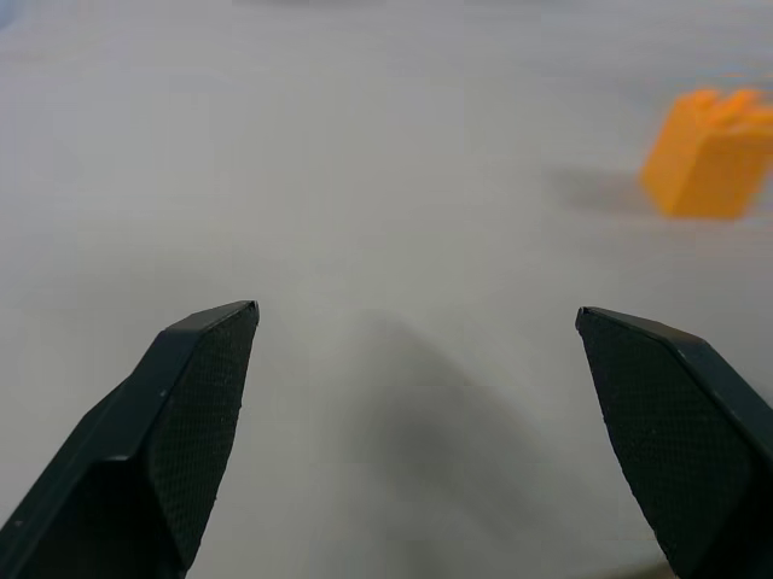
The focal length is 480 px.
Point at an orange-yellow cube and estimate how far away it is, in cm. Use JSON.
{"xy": [708, 150], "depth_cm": 17.5}
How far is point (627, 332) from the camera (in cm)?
8.4
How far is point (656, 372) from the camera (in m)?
0.07
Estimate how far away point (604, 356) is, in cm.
9.0
